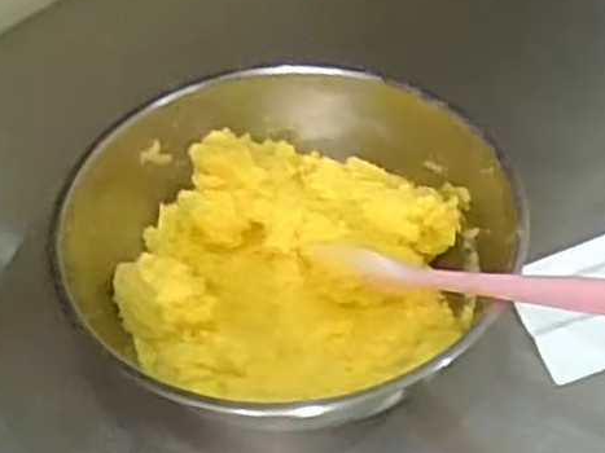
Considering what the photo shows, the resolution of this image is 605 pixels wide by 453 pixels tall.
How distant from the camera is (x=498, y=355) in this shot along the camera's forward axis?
1.955 feet

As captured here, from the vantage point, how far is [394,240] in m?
0.620

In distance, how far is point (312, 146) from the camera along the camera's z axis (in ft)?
2.309

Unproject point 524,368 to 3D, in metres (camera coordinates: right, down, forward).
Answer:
(0.136, 0.087, 0.595)

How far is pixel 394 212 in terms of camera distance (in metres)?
0.623

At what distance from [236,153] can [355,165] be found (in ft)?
0.251

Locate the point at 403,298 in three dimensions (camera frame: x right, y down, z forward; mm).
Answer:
(61, 43, 593)

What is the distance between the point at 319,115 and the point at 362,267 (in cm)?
14.0

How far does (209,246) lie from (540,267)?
0.714ft

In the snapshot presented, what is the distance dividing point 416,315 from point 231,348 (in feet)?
0.353

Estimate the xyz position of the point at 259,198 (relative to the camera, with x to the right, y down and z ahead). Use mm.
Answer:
(-26, -18, 640)

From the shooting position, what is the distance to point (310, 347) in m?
0.583

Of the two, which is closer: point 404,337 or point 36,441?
point 404,337

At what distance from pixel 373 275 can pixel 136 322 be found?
0.144 metres

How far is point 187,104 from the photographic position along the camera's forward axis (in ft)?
2.202

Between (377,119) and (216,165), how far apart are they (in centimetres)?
11.5

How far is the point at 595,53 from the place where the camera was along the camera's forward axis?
5.057 ft

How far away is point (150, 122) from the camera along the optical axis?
0.662 metres

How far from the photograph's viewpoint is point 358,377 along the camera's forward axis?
0.555 meters
